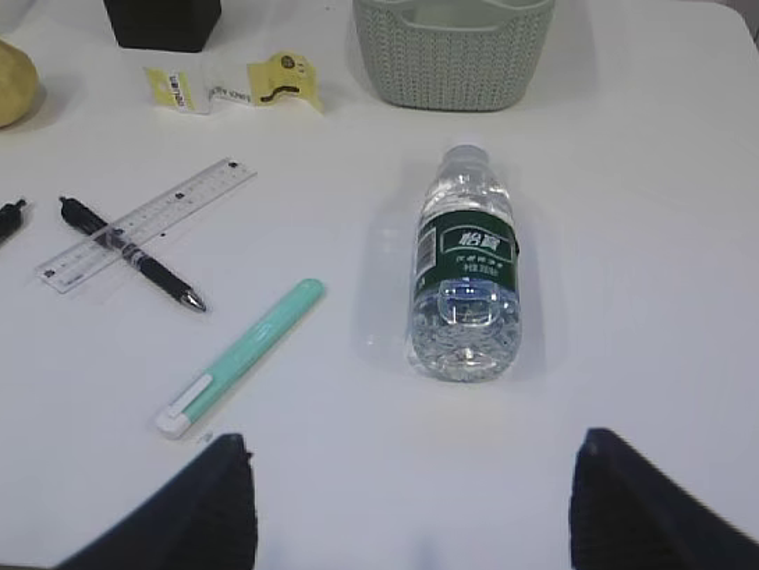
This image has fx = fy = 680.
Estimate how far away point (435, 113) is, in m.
0.549
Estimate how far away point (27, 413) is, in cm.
37.5
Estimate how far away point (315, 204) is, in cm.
48.1
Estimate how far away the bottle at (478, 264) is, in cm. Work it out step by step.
True size ≈ 5.9 cm
Edges: (414, 264), (518, 264)
Apparent size = 518 − 414 = 104 px
Distance from the camera = focal length × true size / apparent size = 680 × 5.9 / 104 = 38.6 cm
